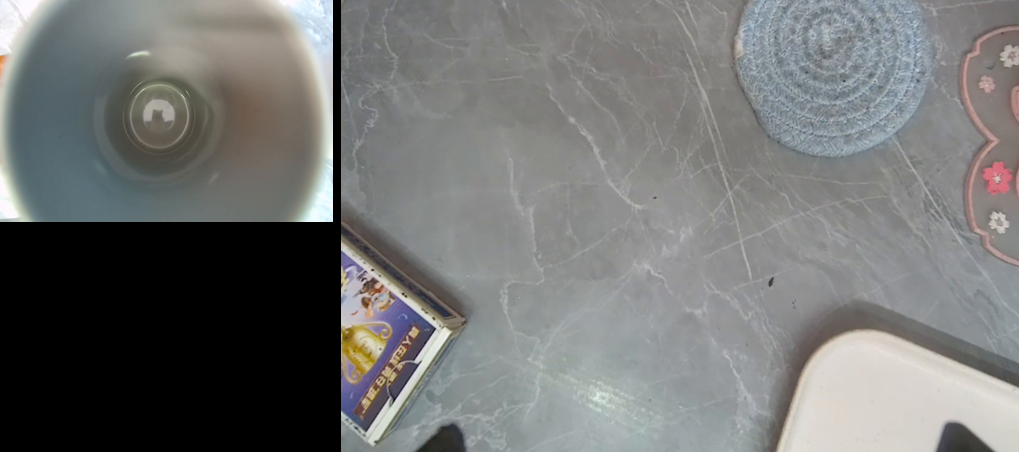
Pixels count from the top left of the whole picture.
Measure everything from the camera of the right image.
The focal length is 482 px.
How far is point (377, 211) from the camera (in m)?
0.259
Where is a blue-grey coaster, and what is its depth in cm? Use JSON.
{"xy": [835, 52], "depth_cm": 25.9}
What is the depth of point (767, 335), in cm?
24.1
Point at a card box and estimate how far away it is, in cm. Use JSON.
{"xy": [351, 330], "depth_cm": 23.0}
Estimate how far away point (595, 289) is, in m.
0.248
